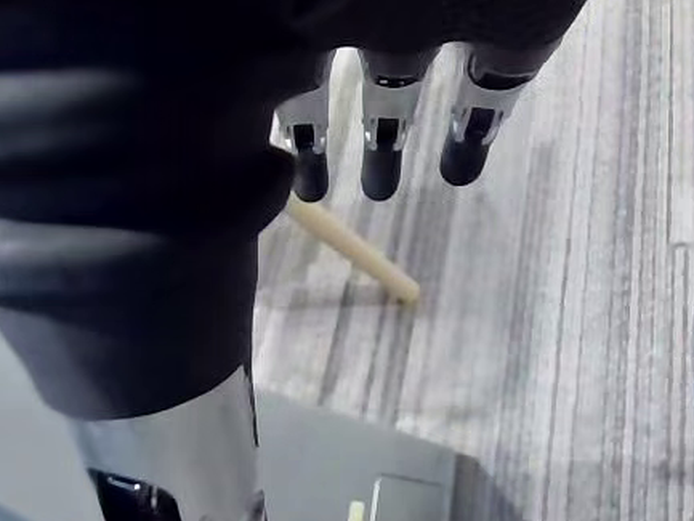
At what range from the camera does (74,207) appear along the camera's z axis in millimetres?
41

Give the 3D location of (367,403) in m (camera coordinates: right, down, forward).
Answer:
(0.021, 0.141, 0.469)

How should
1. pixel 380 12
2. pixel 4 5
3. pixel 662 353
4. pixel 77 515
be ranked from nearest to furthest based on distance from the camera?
pixel 4 5
pixel 380 12
pixel 77 515
pixel 662 353

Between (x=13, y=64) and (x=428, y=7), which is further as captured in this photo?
(x=428, y=7)

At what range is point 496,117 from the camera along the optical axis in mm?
138

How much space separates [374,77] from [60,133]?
0.331ft

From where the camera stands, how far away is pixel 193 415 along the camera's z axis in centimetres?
4.8

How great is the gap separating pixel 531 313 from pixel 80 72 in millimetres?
417

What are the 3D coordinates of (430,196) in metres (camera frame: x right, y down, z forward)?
(0.091, -0.069, 0.541)

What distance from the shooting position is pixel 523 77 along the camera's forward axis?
117 millimetres

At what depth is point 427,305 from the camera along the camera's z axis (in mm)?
478

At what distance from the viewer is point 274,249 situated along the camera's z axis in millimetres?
677

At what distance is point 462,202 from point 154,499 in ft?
1.608

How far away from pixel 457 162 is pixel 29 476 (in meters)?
0.174

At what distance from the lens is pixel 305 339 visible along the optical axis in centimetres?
56.3

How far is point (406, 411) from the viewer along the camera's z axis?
0.441m

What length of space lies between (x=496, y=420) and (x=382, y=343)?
14.0 centimetres

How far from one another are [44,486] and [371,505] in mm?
188

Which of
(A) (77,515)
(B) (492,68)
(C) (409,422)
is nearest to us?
(B) (492,68)

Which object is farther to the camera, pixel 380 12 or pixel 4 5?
pixel 380 12

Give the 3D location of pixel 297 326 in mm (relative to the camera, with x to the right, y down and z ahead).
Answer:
(-60, 80, 582)

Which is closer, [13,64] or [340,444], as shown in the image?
[13,64]

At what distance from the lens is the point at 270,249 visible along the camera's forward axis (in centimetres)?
68.6
